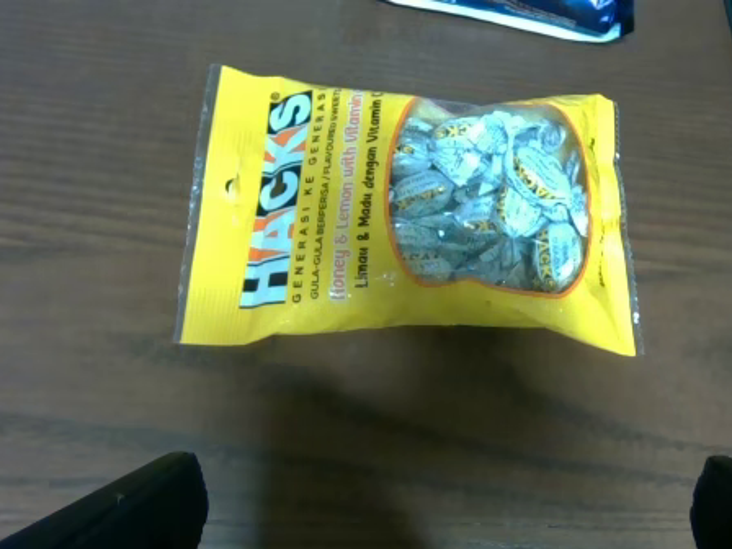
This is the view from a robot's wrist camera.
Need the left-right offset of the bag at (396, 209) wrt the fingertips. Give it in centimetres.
Roughly 1.7 centimetres to the left for the bag at (396, 209).
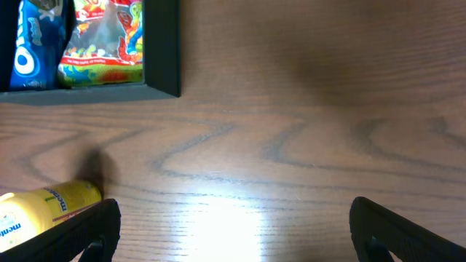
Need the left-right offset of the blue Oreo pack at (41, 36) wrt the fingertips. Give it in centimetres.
Roughly 21.7 centimetres to the left for the blue Oreo pack at (41, 36).
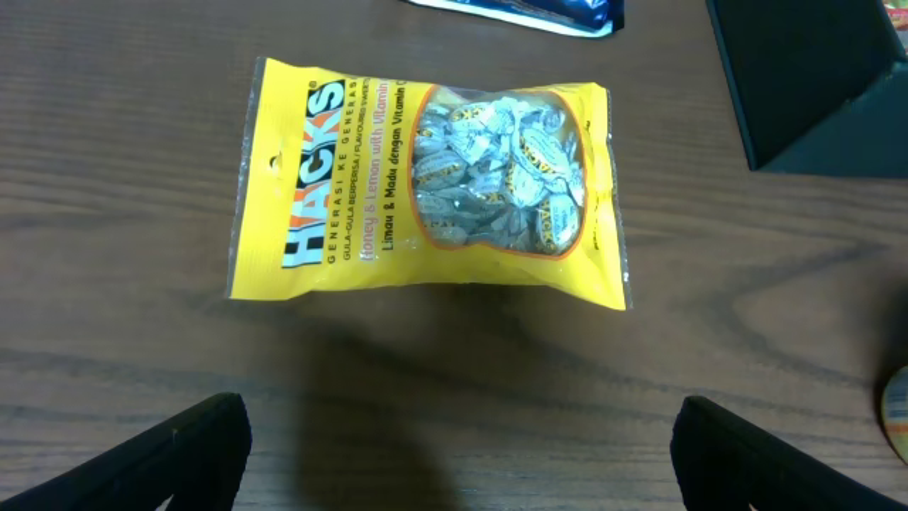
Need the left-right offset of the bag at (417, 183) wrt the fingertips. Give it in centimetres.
Roughly 1.5 centimetres to the left for the bag at (417, 183).
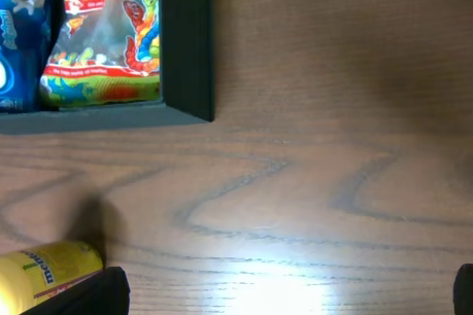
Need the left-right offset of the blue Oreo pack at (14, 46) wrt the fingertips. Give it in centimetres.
Roughly 21.7 centimetres to the left for the blue Oreo pack at (14, 46).
